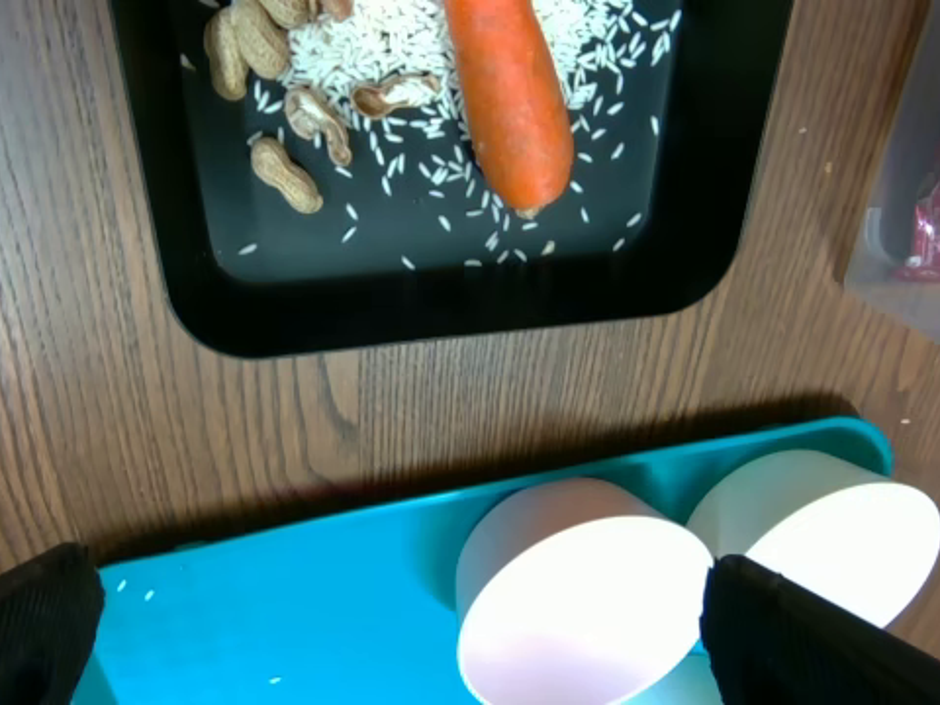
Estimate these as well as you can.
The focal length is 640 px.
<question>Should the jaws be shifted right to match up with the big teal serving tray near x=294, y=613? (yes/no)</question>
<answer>no</answer>
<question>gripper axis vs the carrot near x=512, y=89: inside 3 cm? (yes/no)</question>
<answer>no</answer>
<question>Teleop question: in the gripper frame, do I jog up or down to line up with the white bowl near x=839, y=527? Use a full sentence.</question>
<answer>In the gripper's frame, pointing straight at the white bowl near x=839, y=527 requires the gripper to move down.</answer>
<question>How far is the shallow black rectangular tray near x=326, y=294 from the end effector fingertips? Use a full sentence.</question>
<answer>The distance from the fingertips to the shallow black rectangular tray near x=326, y=294 is 15 cm.</answer>
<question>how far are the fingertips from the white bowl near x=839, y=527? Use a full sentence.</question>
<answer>The gap from the gripper tips to the white bowl near x=839, y=527 is around 27 cm.</answer>
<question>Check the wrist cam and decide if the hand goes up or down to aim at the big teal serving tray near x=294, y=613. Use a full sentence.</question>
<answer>For the jaws to point directly at the big teal serving tray near x=294, y=613, the camera frame direction is down.</answer>
